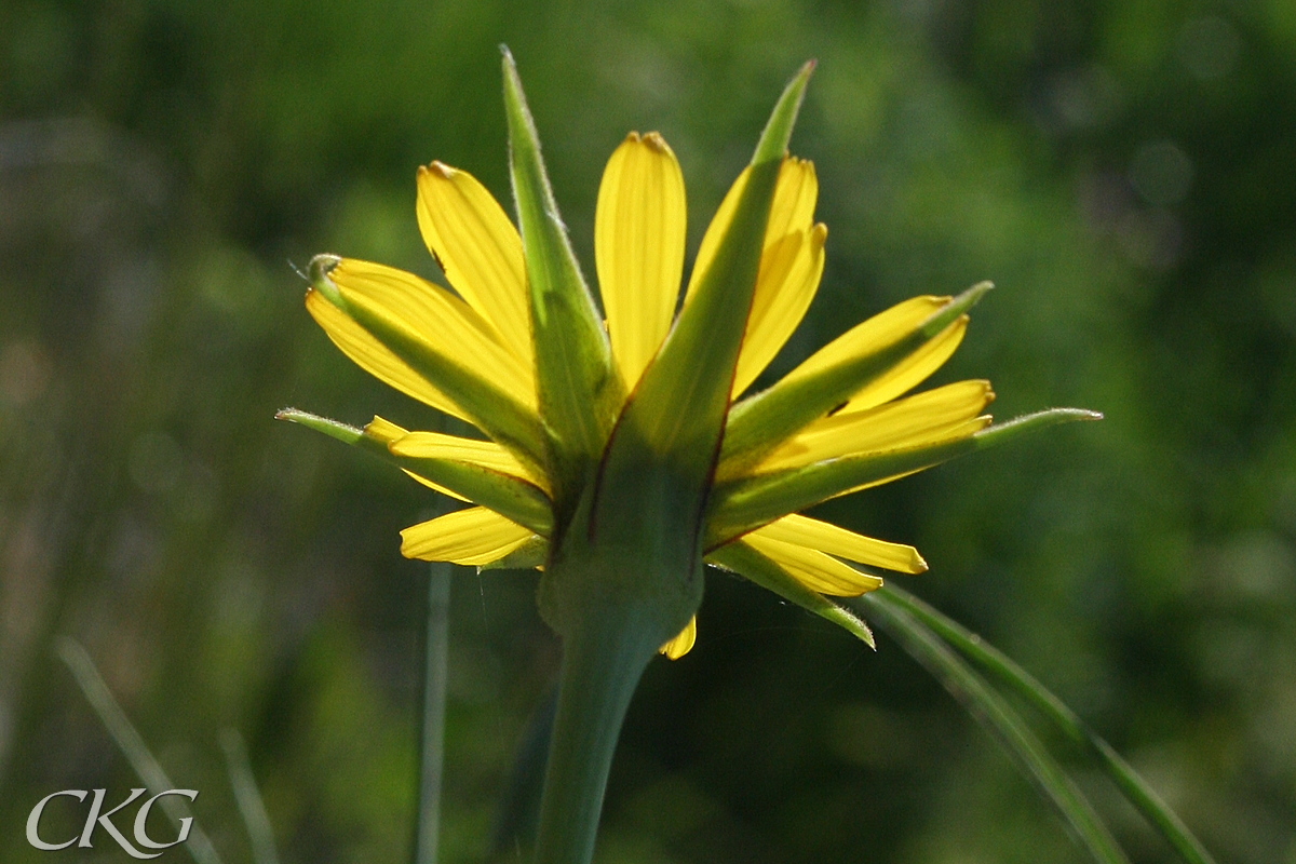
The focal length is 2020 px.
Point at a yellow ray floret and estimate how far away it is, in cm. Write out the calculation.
Pixel: (640, 248)
Opposite edges: (630, 389), (646, 135)
Size in pixels = sqrt((646 - 630)^2 + (389 - 135)^2) = 255 px
Actual size: about 1.6 cm
Depth = focal length * actual size / size in pixels = 2020 * 1.6 / 255 = 12.7 cm
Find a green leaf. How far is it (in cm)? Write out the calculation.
Pixel: (559, 312)
Opposite edges: (505, 48), (583, 483)
Size in pixels = sqrt((583 - 505)^2 + (483 - 48)^2) = 442 px
Actual size: about 2.7 cm
Depth = focal length * actual size / size in pixels = 2020 * 2.7 / 442 = 12.3 cm
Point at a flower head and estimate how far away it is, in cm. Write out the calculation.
Pixel: (647, 375)
Opposite edges: (310, 304), (1081, 414)
Size in pixels = sqrt((1081 - 310)^2 + (414 - 304)^2) = 779 px
Actual size: about 4.8 cm
Depth = focal length * actual size / size in pixels = 2020 * 4.8 / 779 = 12.4 cm
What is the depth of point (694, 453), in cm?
12.4
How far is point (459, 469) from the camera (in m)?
0.124
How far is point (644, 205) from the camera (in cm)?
12.5
